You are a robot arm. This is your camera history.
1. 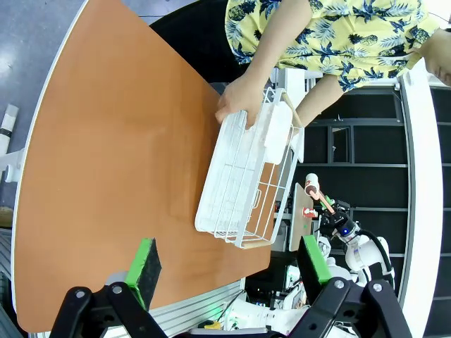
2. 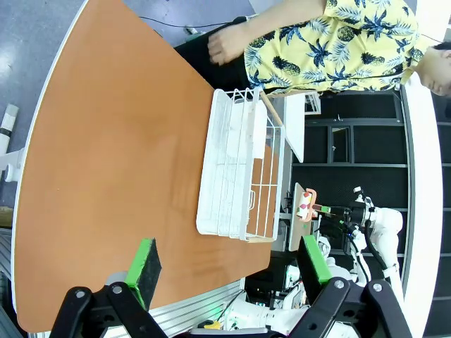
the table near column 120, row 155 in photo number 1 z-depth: 434 millimetres
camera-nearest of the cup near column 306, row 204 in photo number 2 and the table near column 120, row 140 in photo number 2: the table
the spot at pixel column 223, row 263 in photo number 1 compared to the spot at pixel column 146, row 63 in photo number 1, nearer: the spot at pixel column 146, row 63 in photo number 1
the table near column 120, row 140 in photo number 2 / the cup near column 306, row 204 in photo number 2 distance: 792 millimetres
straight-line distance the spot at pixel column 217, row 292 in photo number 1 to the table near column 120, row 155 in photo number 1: 757 millimetres
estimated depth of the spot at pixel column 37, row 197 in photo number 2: 289 millimetres
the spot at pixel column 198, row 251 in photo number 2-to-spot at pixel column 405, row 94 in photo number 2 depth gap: 2607 millimetres
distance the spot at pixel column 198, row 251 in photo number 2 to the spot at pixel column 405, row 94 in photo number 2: 4233 millimetres
